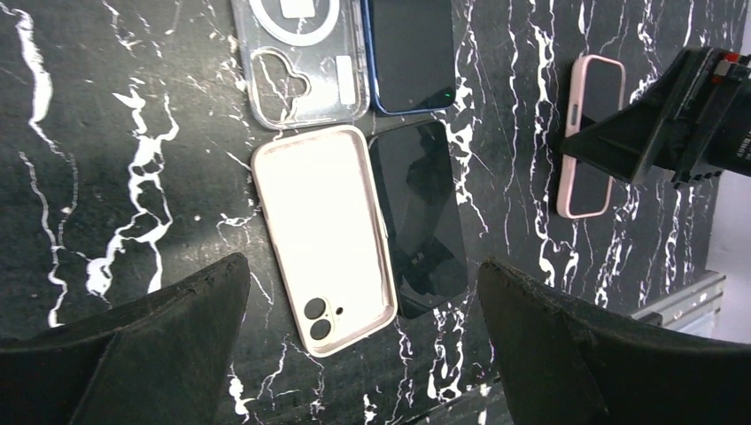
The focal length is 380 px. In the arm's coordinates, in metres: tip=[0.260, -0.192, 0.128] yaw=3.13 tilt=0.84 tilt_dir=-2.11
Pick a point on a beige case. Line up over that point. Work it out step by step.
Beige case: at (311, 167)
Where the gripper would land: (279, 217)
Gap right in the image ≈ 0.022 m
Gap up in the image ≈ 0.031 m
Image right, in the arm's axes = (cos(yaw), sin(yaw)) = (cos(3.13), sin(3.13)) = (-1.000, 0.012)
Image up, in the arm's axes = (-sin(yaw), cos(yaw)) = (-0.012, -1.000)
Move = gap right · image right + gap up · image up = 0.022 · (-1.000, 0.012) + 0.031 · (-0.012, -1.000) = (-0.022, -0.031) m
New position = tip + move = (0.260, -0.192) + (-0.022, -0.031) = (0.238, -0.223) m
Length of the move = √((-0.022)² + (-0.031)²) = 0.038 m
Lined up to begin with (within 0.02 m)? 0.038 ≥ 0.02, so no
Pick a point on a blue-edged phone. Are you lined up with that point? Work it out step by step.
Blue-edged phone: at (407, 26)
Where the gripper would land: (279, 217)
Gap right in the image ≈ 0.088 m
Gap up in the image ≈ 0.125 m
Image right, in the arm's axes = (cos(yaw), sin(yaw)) = (cos(3.13), sin(3.13)) = (-1.000, 0.012)
Image up, in the arm's axes = (-sin(yaw), cos(yaw)) = (-0.012, -1.000)
Move = gap right · image right + gap up · image up = 0.088 · (-1.000, 0.012) + 0.125 · (-0.012, -1.000) = (-0.089, -0.124) m
New position = tip + move = (0.260, -0.192) + (-0.089, -0.124) = (0.171, -0.316) m
Length of the move = √((-0.089)² + (-0.124)²) = 0.153 m
Lined up (within 0.02 m)? 0.153 ≥ 0.02, so no
